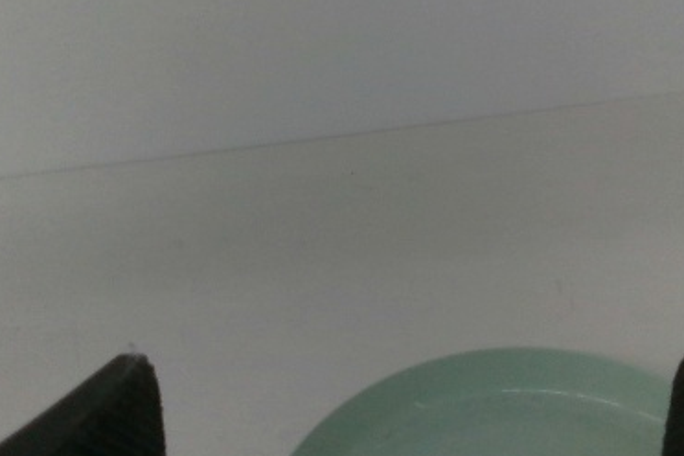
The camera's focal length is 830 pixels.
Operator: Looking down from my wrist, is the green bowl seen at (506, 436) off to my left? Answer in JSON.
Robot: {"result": false}
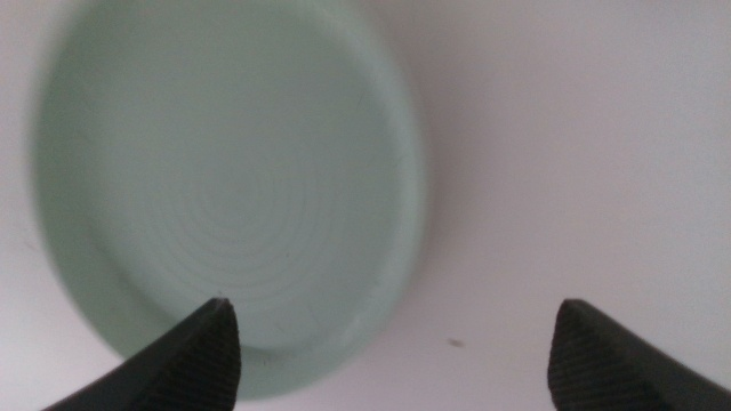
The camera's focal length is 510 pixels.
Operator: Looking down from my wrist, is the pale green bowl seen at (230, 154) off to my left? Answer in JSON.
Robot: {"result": true}
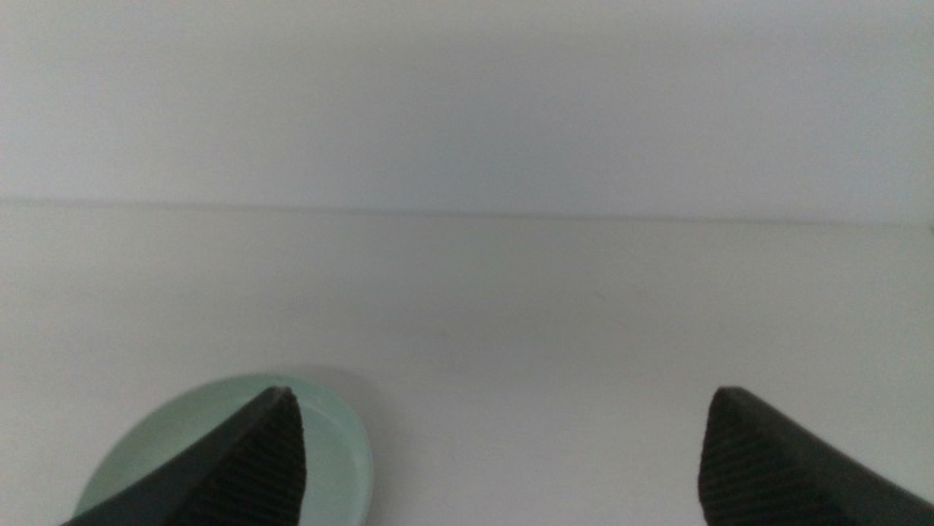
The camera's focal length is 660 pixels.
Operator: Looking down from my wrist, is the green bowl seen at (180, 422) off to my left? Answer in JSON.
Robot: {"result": true}
